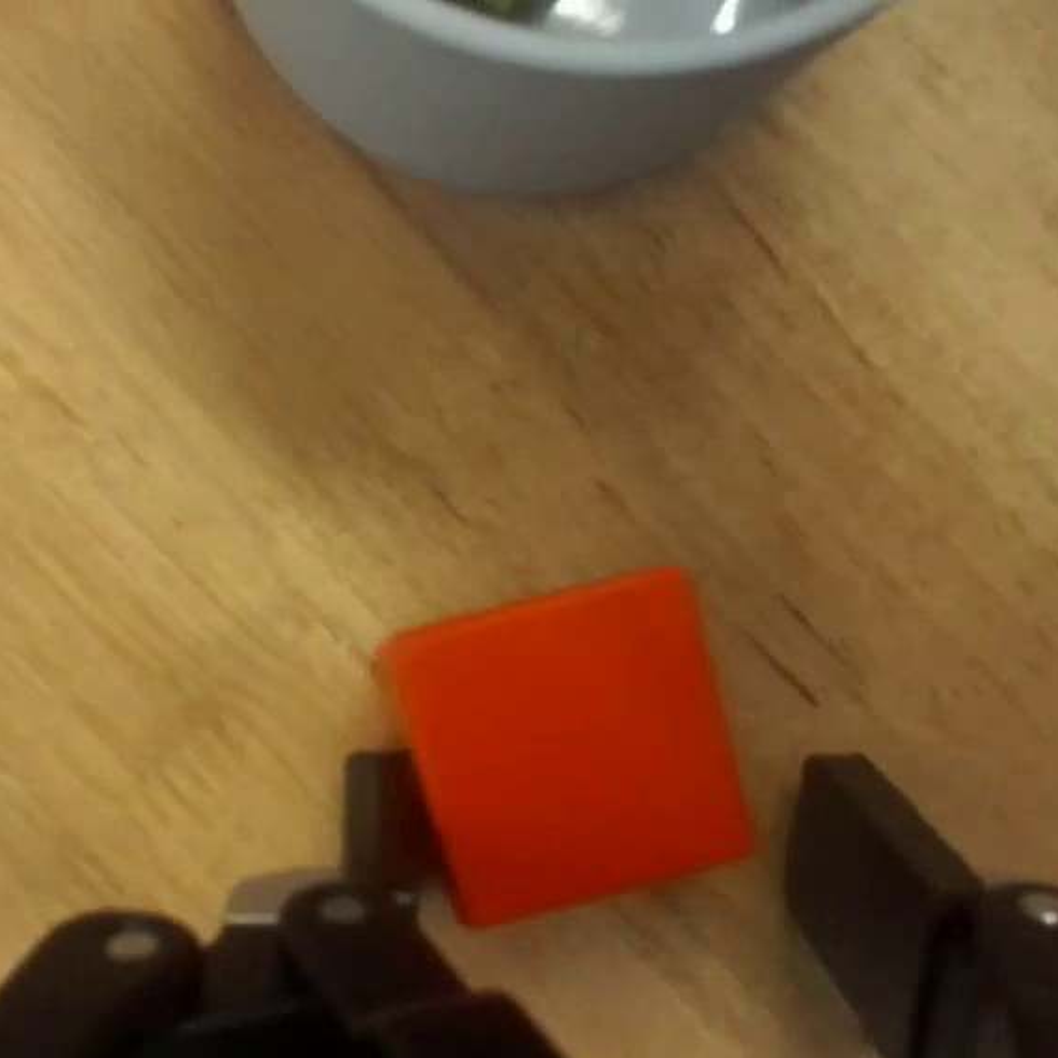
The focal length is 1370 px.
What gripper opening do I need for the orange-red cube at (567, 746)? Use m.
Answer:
0.034 m
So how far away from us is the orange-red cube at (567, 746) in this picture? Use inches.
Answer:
5.6 in
